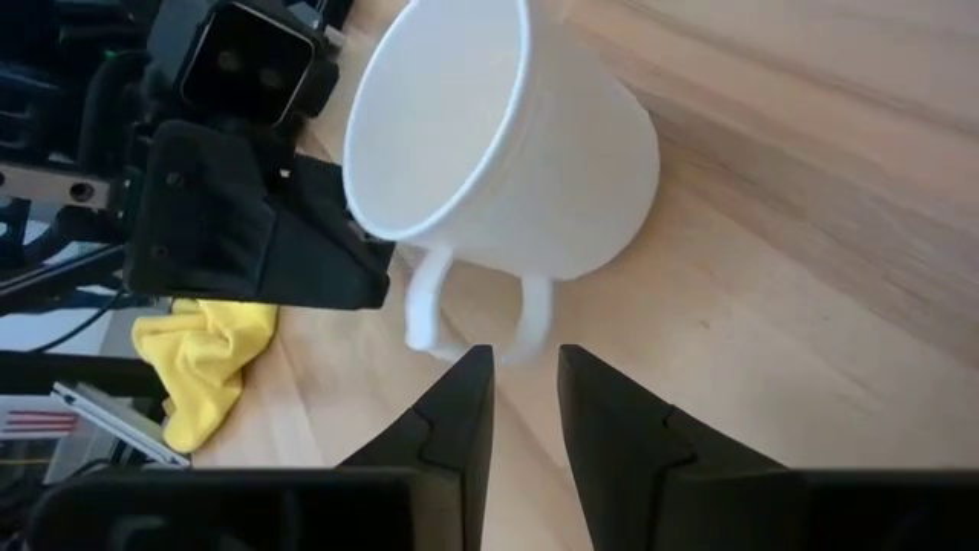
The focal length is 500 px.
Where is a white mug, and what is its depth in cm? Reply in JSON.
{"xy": [500, 152], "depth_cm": 12.4}
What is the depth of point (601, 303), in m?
0.199
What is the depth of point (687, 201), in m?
0.182
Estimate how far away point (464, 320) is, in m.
0.253
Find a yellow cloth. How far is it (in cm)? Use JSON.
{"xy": [199, 343], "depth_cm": 39.6}
